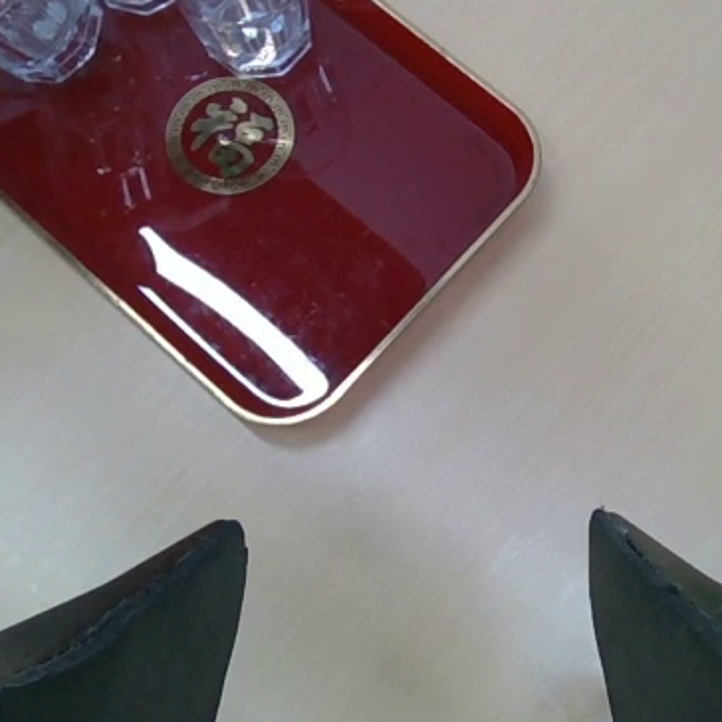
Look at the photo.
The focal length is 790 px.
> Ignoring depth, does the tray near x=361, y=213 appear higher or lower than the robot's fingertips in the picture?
higher
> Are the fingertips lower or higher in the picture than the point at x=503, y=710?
higher
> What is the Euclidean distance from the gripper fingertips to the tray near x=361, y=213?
21.3 centimetres
